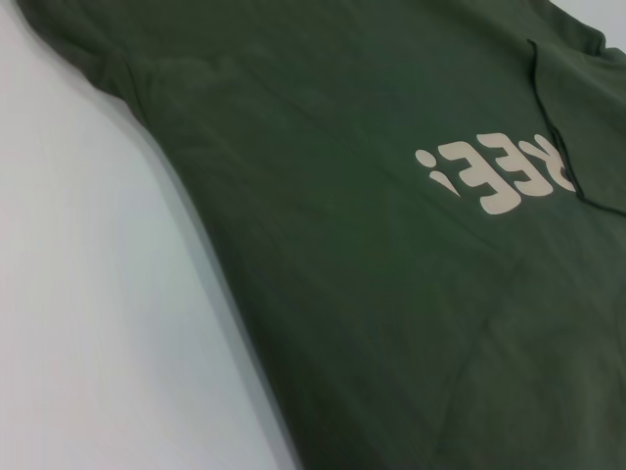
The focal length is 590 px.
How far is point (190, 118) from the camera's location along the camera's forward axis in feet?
0.90

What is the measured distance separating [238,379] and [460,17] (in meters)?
0.37

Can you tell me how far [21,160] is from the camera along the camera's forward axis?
23.0 centimetres

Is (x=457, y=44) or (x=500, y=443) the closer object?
(x=500, y=443)

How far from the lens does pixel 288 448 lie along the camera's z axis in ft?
0.67

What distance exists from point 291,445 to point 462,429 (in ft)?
0.23

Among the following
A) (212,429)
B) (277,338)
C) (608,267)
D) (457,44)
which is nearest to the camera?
(212,429)

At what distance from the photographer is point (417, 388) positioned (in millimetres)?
235

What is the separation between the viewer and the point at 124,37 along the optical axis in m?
0.29

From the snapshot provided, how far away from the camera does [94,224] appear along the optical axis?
8.88 inches

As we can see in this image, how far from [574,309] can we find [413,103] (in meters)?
0.15

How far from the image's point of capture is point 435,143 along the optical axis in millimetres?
352

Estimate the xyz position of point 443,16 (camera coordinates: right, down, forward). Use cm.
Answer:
(10.6, -17.2, 46.5)

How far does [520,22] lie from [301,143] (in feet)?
1.08

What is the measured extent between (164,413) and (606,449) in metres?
0.19

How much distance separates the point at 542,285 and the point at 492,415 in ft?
0.31

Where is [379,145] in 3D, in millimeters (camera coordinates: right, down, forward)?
(40, -51, 326)

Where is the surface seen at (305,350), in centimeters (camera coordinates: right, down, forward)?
(0.0, 4.2, 22.7)

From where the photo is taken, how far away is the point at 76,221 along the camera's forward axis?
0.731 feet

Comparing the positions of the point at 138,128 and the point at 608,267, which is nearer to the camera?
the point at 138,128

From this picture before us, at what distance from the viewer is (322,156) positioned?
30.0 cm

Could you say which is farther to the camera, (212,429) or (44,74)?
(44,74)

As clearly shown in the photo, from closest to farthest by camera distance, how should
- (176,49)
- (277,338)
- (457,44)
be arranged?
(277,338) → (176,49) → (457,44)
